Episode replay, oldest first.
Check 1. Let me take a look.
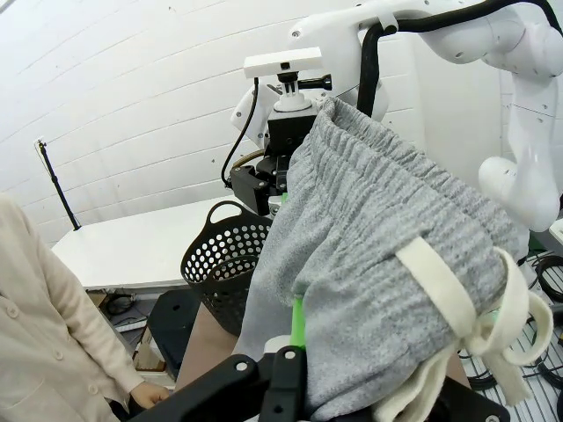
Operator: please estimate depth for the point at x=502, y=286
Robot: It's 0.07 m away.
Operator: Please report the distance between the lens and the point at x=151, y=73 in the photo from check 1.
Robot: That's 1.48 m.
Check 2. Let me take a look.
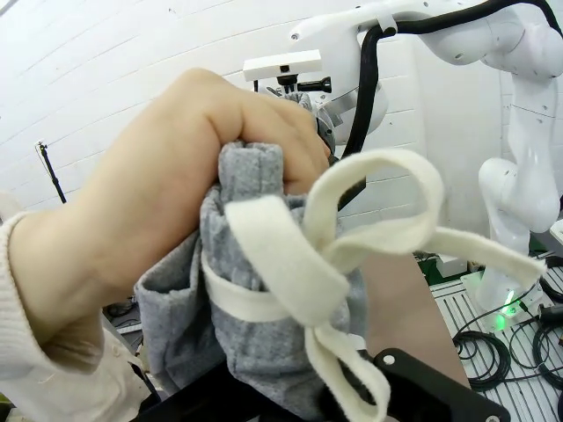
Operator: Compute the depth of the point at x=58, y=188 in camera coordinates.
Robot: 1.50 m or so.
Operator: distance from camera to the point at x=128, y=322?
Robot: Approximately 2.02 m.
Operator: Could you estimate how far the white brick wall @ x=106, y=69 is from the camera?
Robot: Depth: 1.47 m.
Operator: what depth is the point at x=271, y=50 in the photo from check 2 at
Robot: It's about 1.43 m away.
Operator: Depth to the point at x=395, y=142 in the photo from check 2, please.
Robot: Depth: 1.62 m.
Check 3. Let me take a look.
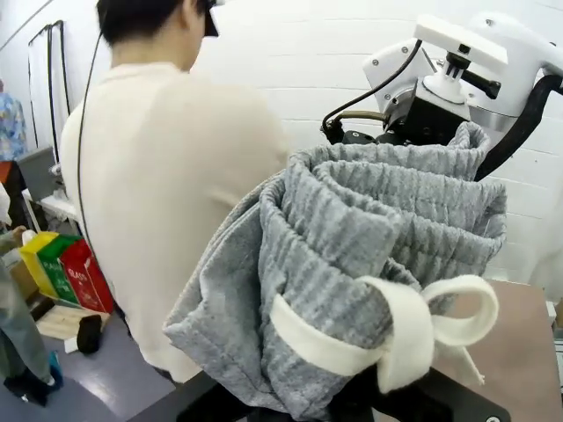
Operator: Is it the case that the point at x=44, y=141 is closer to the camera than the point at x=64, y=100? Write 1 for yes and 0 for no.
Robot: 0
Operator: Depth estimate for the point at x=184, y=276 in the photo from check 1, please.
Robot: Maybe 0.62 m.
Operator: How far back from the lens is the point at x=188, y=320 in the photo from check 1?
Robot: It's roughly 1.17 m from the lens.
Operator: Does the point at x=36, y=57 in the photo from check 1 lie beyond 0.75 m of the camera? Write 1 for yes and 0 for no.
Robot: 1
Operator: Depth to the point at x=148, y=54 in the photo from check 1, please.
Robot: Around 1.43 m.
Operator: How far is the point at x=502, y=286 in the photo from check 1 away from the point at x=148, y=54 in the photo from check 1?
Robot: It comes to 1.78 m.
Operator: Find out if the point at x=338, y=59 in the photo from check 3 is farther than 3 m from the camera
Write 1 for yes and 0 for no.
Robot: 0
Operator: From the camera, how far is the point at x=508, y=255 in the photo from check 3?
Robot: About 1.52 m from the camera.
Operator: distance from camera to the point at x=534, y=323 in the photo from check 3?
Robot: The point at x=534, y=323 in the photo from check 3 sits about 0.59 m away.
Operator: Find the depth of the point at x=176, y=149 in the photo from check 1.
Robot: Looks like 1.67 m.
